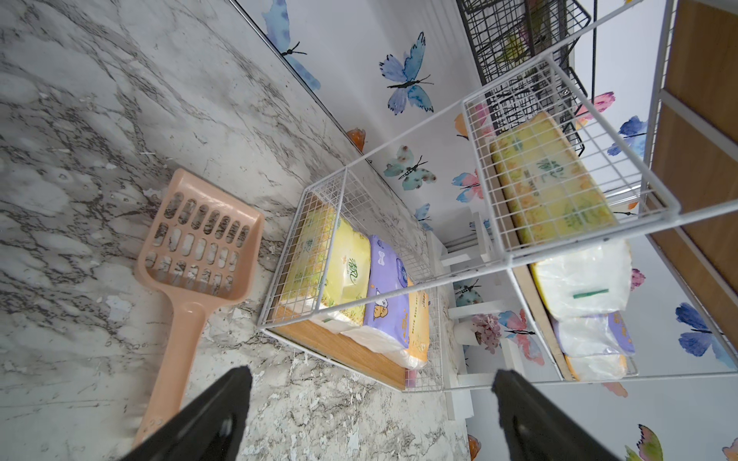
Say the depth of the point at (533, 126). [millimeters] 207 millimeters.
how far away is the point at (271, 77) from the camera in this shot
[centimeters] 38.8 centimeters.
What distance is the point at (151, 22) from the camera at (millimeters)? 258 millimeters.
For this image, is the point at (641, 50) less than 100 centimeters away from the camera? Yes.
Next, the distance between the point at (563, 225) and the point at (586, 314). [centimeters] 9.2 centimeters.
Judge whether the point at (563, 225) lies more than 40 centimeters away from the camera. No.
